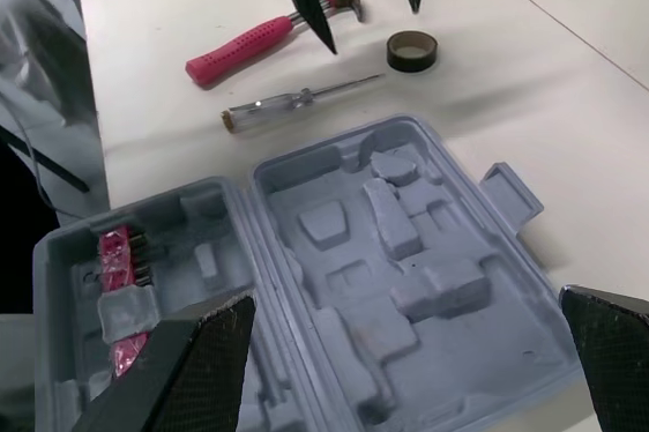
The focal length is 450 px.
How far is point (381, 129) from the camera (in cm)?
29.7
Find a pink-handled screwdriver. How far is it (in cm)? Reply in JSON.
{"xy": [211, 65], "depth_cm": 36.4}
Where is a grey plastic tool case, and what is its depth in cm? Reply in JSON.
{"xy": [411, 327], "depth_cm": 22.8}
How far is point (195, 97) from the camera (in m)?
0.362
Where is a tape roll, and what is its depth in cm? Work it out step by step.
Position in the image: (411, 50)
Edge pixels: (387, 51), (437, 51)
Size in the image = 437 - 387 = 50 px
Actual size ≈ 4.0 cm
Depth = focal length × actual size / size in the image = 450 × 4.0 / 50 = 36.0 cm
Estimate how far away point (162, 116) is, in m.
0.352
